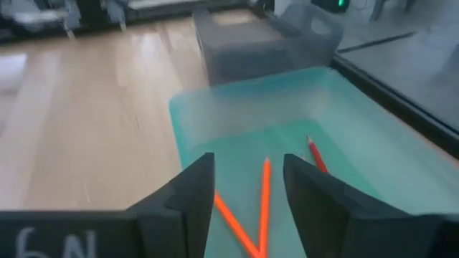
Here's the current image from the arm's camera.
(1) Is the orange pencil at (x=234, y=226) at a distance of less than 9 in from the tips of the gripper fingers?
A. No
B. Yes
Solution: B
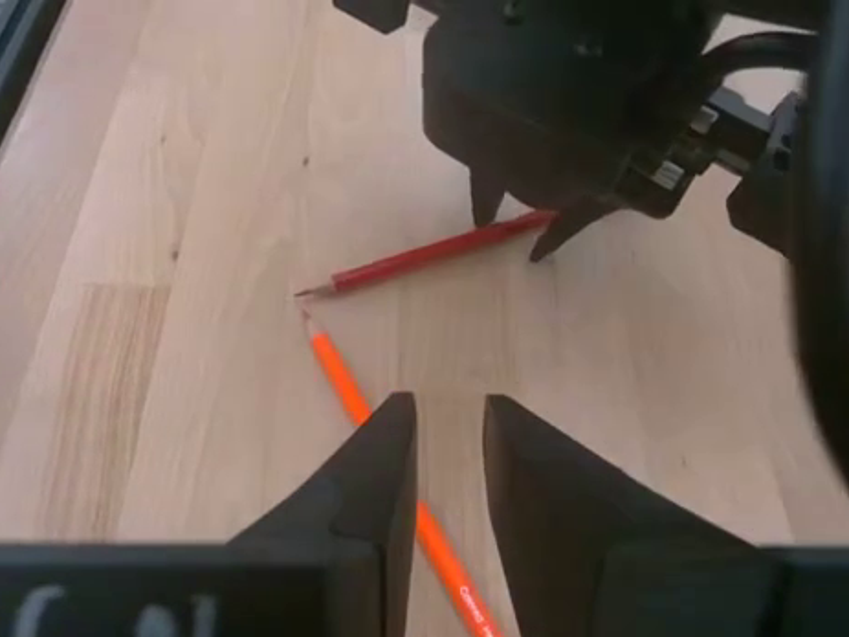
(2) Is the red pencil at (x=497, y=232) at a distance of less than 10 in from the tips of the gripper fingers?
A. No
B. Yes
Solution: B
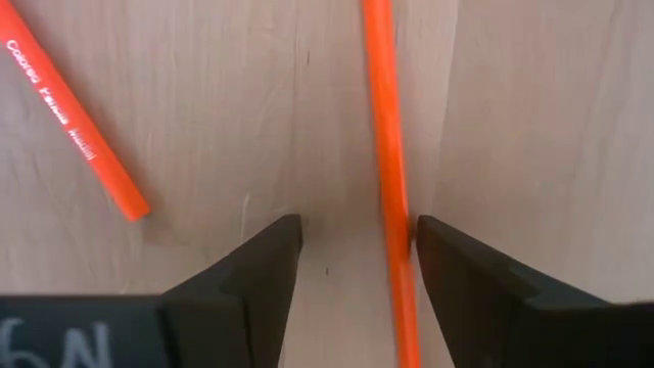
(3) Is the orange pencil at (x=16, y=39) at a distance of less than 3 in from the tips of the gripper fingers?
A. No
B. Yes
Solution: A
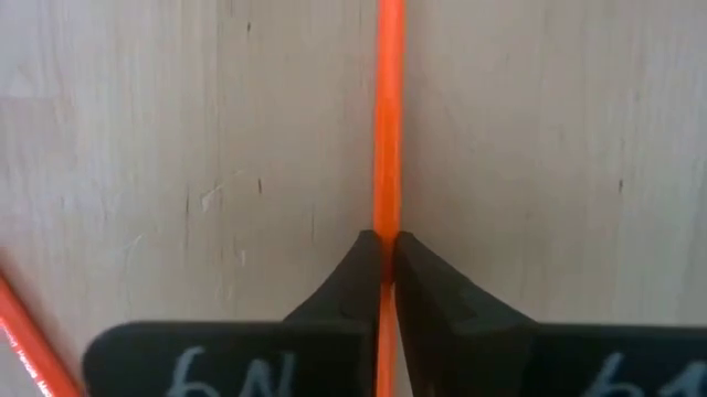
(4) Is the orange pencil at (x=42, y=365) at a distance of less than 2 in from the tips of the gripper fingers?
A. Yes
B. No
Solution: B
